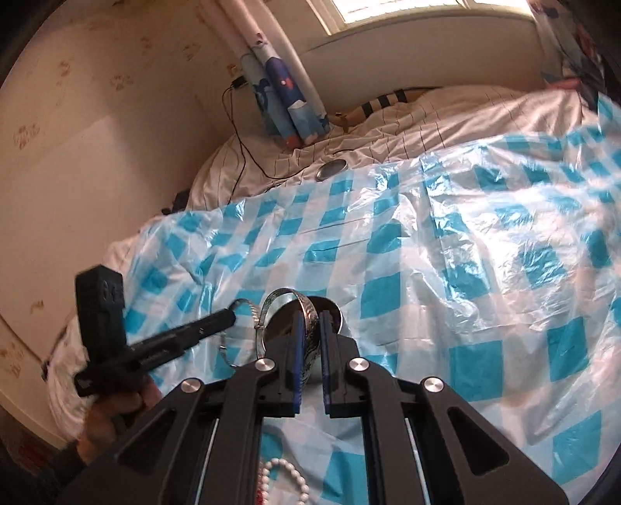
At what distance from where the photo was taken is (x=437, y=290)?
0.802ft

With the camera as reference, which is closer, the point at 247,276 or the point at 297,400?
the point at 297,400

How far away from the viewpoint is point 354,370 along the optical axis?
73 mm

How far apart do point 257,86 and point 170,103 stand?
518 millimetres

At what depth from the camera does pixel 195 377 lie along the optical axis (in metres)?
0.309

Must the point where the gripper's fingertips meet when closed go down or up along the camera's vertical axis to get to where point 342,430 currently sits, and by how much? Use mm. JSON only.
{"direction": "down", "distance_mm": 128}

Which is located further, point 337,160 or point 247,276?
point 337,160

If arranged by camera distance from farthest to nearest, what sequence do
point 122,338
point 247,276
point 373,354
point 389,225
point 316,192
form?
point 316,192 > point 247,276 > point 389,225 > point 373,354 > point 122,338

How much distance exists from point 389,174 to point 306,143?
0.425 meters

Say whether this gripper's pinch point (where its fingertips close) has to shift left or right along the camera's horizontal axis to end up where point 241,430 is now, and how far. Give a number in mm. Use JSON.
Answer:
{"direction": "left", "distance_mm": 19}

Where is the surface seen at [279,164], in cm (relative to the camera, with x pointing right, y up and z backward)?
(-11.7, 34.7, -80.4)

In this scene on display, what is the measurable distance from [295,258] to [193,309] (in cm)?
24.7

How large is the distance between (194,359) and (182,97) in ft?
4.039

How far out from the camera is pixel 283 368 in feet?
0.256

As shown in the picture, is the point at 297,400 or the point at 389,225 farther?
the point at 389,225

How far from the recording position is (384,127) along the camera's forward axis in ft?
2.145

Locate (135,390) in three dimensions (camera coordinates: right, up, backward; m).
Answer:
(-0.156, -0.115, -0.145)

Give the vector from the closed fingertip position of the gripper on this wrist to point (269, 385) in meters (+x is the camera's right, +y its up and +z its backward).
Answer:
(-0.015, -0.005, 0.059)

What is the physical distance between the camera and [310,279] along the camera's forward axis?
374 mm

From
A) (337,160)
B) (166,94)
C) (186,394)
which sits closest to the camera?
(186,394)

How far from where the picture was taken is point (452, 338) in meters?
0.197

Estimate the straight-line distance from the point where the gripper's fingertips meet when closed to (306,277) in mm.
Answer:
249

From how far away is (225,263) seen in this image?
485mm

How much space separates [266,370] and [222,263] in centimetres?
44.7

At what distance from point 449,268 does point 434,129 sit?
0.489 meters

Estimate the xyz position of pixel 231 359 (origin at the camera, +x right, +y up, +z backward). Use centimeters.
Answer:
(-11.8, -14.3, -31.4)

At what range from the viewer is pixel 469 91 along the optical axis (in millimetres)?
556
